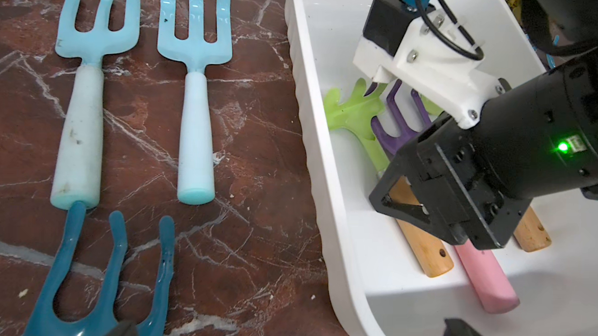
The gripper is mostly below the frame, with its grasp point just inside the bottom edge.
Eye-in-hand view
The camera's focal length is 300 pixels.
**Question:** Which side of the fingers is the wooden handle near column 531, row 234 on, and how far over, in centimetres?
**Answer:** Just about 21.3 centimetres to the right.

**Question:** Quick one: lateral offset from the jaws to the pink handle near column 492, row 285, in centimetres?
**Answer:** That's 15.6 centimetres to the right.

**Question:** gripper pushed 10 centimetres where it points... still short of the wooden handle near column 531, row 234?
**Answer:** Yes

**Question:** how far is the pink handle near column 492, row 285 in front of gripper along the direction its pointing
Measure in centimetres.
**Answer:** 10.7 centimetres ahead.

